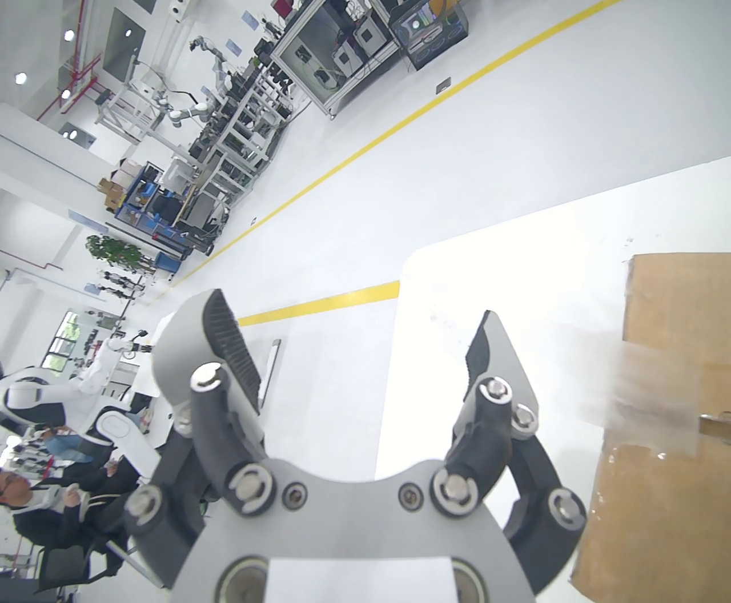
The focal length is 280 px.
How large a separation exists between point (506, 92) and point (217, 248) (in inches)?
161.01

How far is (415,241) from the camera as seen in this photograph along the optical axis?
4.821ft

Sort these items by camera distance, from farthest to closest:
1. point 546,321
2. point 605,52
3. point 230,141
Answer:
point 230,141 → point 605,52 → point 546,321

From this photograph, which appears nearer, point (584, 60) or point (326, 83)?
point (584, 60)

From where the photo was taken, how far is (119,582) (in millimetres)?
2123

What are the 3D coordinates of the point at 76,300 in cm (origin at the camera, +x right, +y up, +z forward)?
(-567.7, 9.3, 521.5)

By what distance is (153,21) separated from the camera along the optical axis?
417.9 cm

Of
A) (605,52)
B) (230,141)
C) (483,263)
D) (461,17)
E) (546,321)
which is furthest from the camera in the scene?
(230,141)

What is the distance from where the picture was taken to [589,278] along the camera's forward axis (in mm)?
352

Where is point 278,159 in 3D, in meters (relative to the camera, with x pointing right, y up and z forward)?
(-1.105, 2.102, 3.890)

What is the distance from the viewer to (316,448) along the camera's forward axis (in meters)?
1.377

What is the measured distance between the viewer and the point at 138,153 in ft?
16.450

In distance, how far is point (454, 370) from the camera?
1.415ft

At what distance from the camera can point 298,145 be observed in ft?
11.552

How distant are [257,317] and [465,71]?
241.1 cm

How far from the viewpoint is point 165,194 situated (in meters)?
4.695

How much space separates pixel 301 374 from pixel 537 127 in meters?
1.789

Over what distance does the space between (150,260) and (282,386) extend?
5.426m

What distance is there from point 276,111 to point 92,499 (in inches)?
205.81

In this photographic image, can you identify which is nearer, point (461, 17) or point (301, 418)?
point (301, 418)

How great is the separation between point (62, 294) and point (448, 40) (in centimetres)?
745.7

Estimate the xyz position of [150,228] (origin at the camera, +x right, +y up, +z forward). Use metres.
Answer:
(-3.842, 1.434, 4.962)
